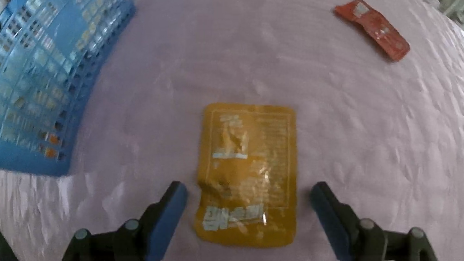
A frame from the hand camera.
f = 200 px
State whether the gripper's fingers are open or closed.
The gripper's fingers are open.
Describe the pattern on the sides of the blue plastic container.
Its sides have a grid of open slots.
What would you say the width of the flat orange packet @ 248,174 is?
6.0 centimeters
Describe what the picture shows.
A yellow-orange packet lies between two dark gripper fingers on a pale pinkish, wrinkled surface, with a blue slotted plastic basket at the upper left and a small red packet at the upper right.
